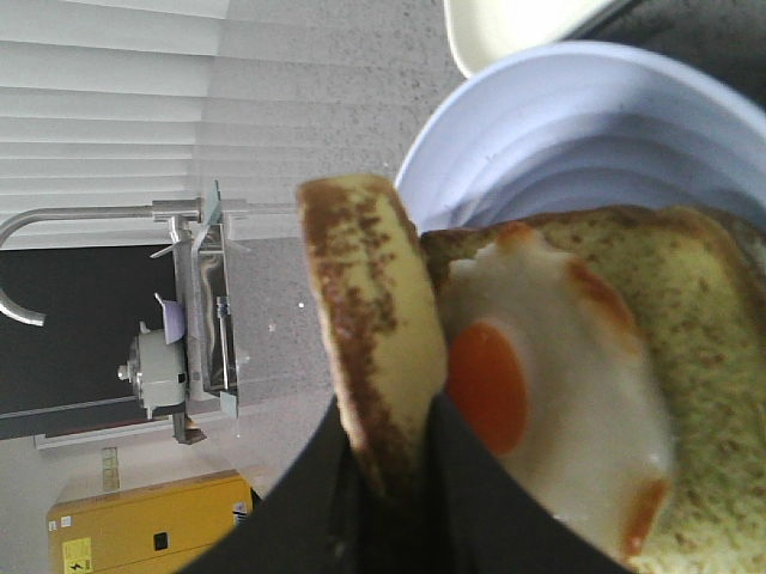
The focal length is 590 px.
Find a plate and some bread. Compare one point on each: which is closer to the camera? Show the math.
Plate: at (565, 126), depth ≈ 17.7 cm
Bread: at (371, 284), depth ≈ 9.4 cm
Comparison: 9.4 < 17.7
Closer to the camera: bread
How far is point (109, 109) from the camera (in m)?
0.99
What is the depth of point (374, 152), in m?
0.34
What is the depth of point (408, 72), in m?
0.30
